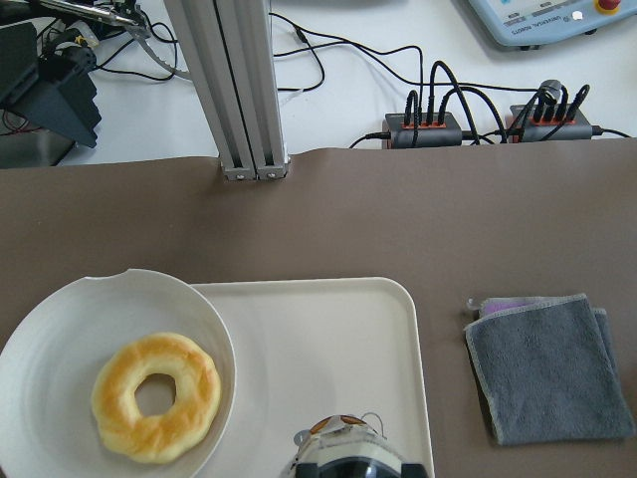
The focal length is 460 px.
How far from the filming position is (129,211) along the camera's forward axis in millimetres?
481

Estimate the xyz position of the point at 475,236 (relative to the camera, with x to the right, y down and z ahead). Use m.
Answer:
(0.160, -0.001, 0.473)

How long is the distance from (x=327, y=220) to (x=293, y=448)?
21.8cm

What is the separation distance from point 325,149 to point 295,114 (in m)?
0.169

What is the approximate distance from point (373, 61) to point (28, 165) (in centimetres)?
50.5

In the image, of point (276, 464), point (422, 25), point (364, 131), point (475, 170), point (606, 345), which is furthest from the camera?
point (422, 25)

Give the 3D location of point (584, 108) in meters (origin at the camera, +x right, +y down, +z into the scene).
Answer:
(0.373, -0.182, 0.646)

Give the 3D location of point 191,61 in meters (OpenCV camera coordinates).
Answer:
(-0.092, -0.126, 0.329)

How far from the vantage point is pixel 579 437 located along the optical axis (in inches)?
15.67

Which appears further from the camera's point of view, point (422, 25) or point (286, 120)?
point (422, 25)

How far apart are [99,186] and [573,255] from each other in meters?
0.499

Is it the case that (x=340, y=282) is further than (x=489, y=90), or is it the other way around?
(x=489, y=90)

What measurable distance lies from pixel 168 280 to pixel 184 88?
35.7 cm

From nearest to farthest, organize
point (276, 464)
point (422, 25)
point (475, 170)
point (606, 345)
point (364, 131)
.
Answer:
point (276, 464), point (606, 345), point (475, 170), point (364, 131), point (422, 25)

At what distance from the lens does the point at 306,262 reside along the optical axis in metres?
0.462

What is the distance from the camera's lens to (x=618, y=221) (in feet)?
1.571

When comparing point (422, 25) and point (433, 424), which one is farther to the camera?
point (422, 25)

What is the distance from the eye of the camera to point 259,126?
411 millimetres

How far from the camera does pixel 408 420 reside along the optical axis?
409 mm

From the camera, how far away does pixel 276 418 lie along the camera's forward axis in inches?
16.14

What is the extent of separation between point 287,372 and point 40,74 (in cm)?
44.0

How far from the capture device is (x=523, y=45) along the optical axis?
26.02 inches

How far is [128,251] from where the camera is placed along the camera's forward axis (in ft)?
1.528
